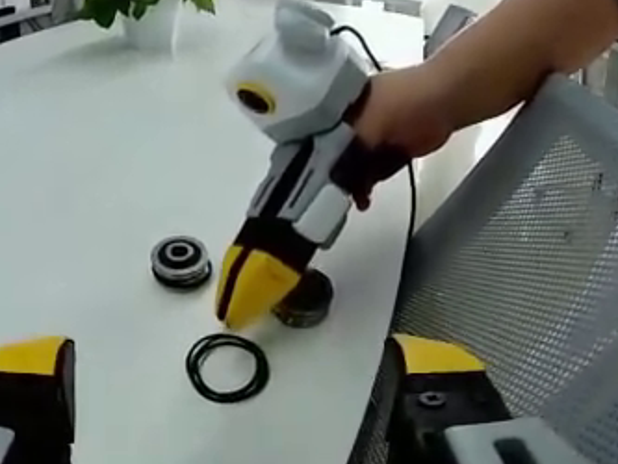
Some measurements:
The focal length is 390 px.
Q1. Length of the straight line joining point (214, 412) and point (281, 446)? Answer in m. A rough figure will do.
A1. Approximately 0.04 metres.

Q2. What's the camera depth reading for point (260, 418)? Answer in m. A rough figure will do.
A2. Approximately 0.21 metres.

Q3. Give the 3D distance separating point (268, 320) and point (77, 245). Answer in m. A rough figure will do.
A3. Approximately 0.17 metres.

